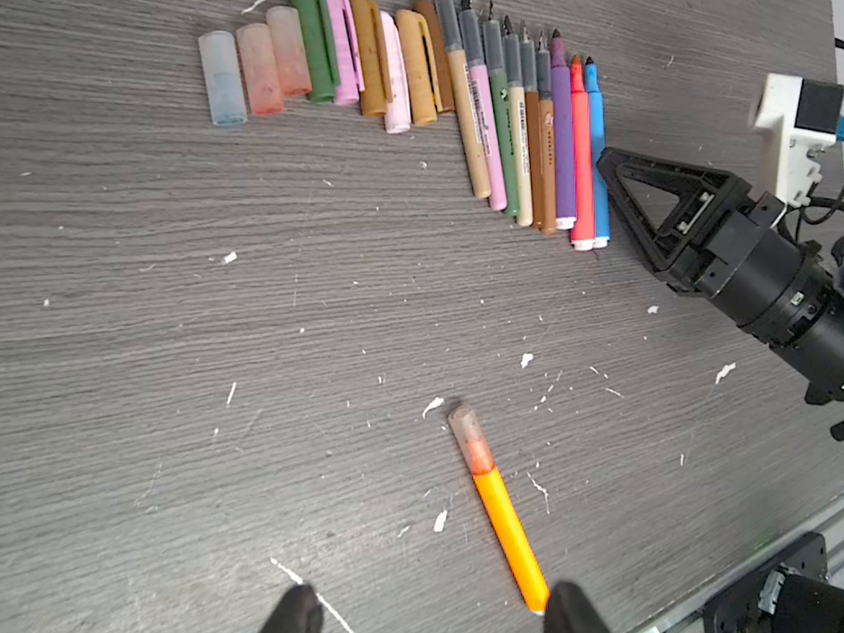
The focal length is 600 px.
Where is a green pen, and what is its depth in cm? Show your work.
Location: (492, 28)
Opposite edges: (489, 5), (512, 219)
Span in the image = sqrt((512 - 489)^2 + (219 - 5)^2) = 215 px
Actual span: about 12.6 cm
Distance from the camera = focal length * actual span / span in the image = 600 * 12.6 / 215 = 35.2 cm
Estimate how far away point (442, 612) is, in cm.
33.5
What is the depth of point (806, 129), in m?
0.37
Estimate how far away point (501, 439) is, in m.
0.37
